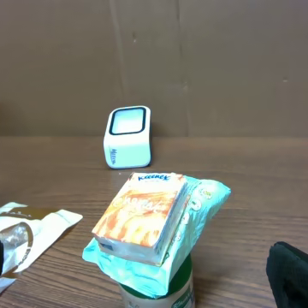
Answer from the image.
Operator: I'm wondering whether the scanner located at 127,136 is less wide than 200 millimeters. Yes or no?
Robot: Yes
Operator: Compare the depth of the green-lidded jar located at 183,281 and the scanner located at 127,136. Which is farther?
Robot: Depth comparison of the green-lidded jar located at 183,281 and the scanner located at 127,136: the farther is the scanner.
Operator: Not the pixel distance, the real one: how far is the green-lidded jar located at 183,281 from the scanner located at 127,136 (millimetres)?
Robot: Taking depth into account, the green-lidded jar located at 183,281 and the scanner located at 127,136 are 342 millimeters apart.
